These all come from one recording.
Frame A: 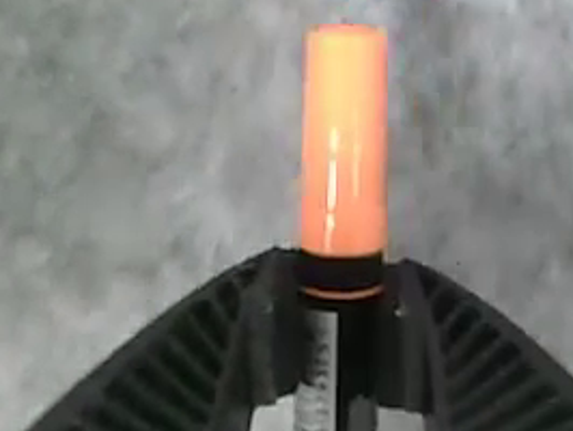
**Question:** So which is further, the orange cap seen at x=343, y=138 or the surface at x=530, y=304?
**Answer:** The surface at x=530, y=304

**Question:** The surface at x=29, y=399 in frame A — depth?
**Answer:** 0.149 meters

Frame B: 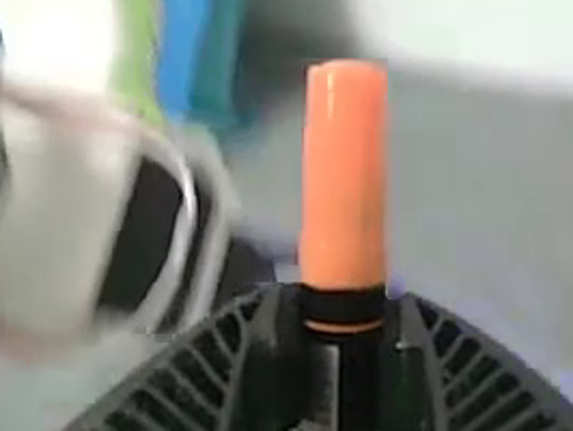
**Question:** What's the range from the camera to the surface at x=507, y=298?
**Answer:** 0.479 meters

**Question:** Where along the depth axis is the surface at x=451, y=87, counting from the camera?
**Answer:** 0.624 meters

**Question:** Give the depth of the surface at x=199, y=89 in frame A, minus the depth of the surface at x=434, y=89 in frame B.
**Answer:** -0.493 meters

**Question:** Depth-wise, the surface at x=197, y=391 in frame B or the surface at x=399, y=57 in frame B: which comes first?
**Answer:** The surface at x=197, y=391 in frame B

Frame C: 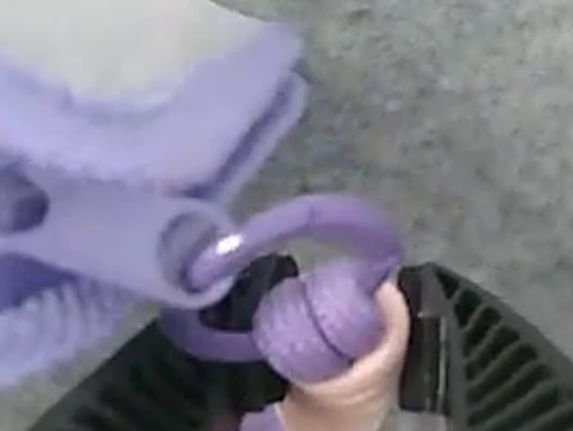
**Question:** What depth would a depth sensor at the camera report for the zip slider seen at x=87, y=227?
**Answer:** 0.092 meters

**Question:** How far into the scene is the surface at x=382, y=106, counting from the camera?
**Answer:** 0.259 meters

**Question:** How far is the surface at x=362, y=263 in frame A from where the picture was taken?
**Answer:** 0.116 meters

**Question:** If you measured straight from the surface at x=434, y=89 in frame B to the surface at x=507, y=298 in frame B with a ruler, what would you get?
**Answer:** 0.194 meters

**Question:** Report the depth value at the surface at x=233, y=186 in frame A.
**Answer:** 0.139 meters

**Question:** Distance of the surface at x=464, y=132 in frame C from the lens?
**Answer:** 0.255 meters

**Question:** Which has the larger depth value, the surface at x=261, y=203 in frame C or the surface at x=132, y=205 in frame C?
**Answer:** The surface at x=261, y=203 in frame C

